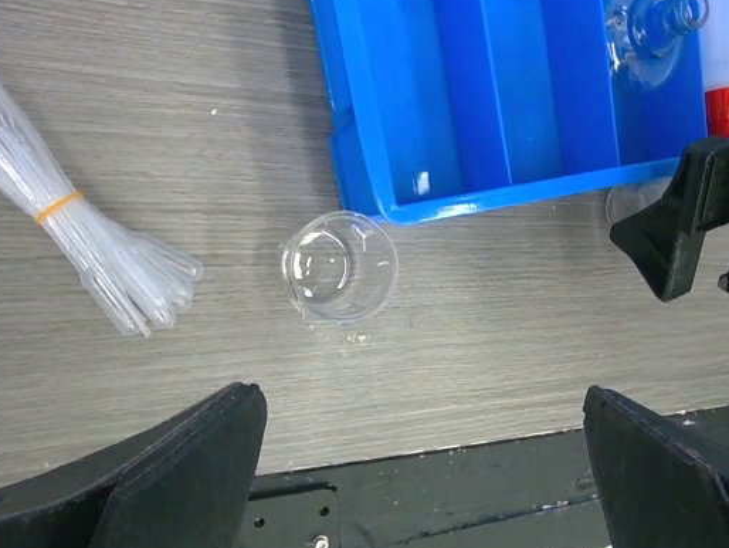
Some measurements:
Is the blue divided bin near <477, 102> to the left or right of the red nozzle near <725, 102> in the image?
left
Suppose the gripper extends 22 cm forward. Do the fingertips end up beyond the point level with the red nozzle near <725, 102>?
no
